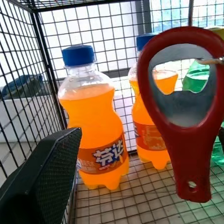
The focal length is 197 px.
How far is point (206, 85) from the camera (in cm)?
9.2
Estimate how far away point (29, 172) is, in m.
0.06
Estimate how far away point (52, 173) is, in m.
0.07
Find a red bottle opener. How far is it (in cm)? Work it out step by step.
Position in the image: (184, 111)
Endpoints: (143, 104), (223, 120)
Apparent size = sqrt((223 - 143)**2 + (120 - 104)**2) = 82 px
True size ~ 3.6 cm
Distance = focal length * true size / apparent size = 197 * 3.6 / 82 = 8.6 cm
